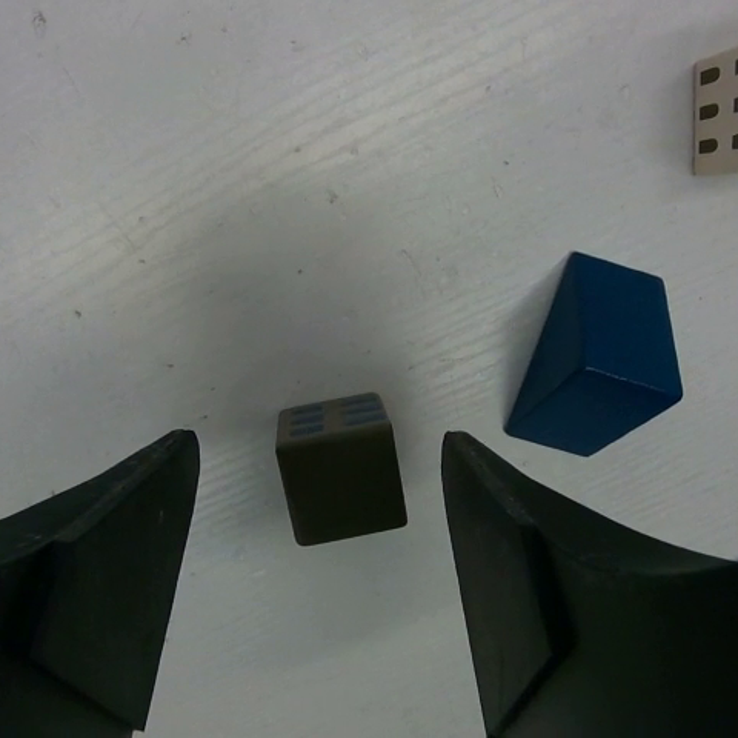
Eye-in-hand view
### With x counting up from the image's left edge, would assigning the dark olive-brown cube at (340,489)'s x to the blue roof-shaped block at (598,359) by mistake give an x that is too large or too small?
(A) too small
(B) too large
A

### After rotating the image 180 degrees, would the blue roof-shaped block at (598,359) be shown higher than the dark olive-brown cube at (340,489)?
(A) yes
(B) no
B

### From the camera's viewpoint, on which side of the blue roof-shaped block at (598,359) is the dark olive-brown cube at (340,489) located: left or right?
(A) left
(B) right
A

